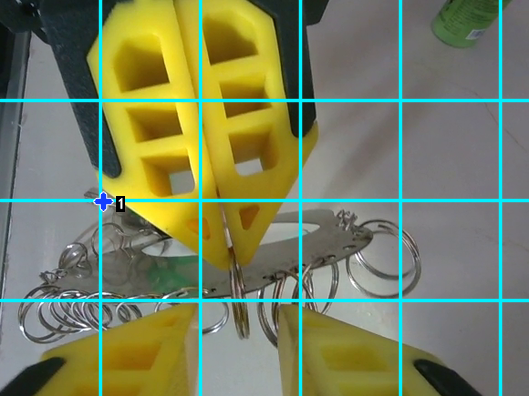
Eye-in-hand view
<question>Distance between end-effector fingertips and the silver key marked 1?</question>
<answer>18.1 cm.</answer>
